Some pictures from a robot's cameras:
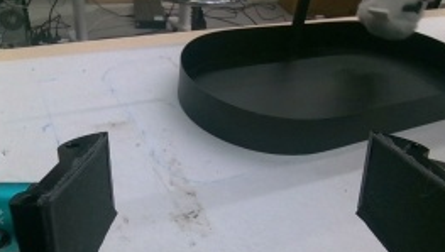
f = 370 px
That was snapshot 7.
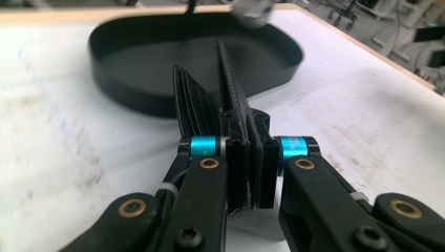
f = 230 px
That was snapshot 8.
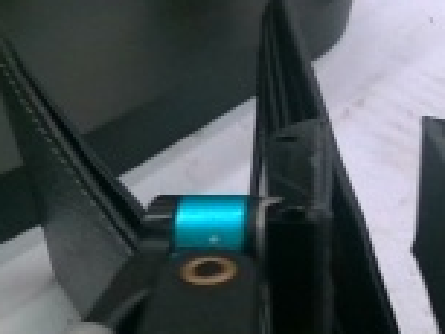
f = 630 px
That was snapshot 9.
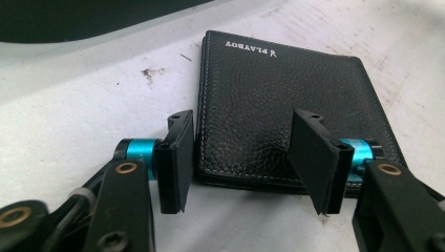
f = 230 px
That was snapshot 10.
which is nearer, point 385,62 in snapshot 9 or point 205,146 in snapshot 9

Point 205,146 in snapshot 9.

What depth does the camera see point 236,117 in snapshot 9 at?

27 centimeters.

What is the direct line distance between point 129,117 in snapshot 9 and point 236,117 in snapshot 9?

6 centimeters.

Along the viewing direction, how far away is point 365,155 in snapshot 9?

26 centimeters.

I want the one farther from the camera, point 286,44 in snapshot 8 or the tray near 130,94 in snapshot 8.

Point 286,44 in snapshot 8.

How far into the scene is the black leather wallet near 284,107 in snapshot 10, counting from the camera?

11 centimeters.

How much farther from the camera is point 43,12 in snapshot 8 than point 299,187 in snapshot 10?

18 centimeters.

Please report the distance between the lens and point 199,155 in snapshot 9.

25 centimeters.

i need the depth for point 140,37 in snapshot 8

29 centimeters.

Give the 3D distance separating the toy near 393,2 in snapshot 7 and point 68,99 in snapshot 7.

30 centimeters.

